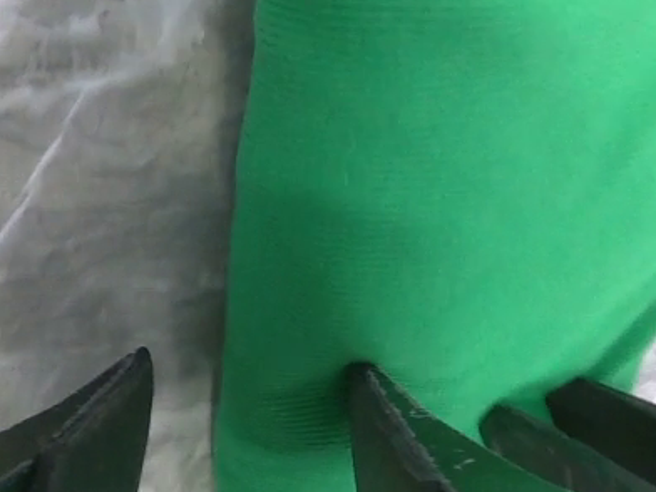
7 inches — is the spot at (27, 295) closer than that to the camera? True or false? True
3.4 inches — is the spot at (141, 199) closer than that to the camera? True or false? False
10 inches — is the spot at (191, 46) closer than that to the camera? True or false? True
4 inches — is the spot at (328, 327) closer than that to the camera? True or false? False
10 inches — is the spot at (238, 225) closer than that to the camera? True or false? True
7 inches — is the spot at (82, 72) closer than that to the camera? True or false? True
Work out how far the spot at (27, 295) is from the spot at (238, 225). 2 inches
Find the distance between the spot at (511, 92) and the camera. 5 inches
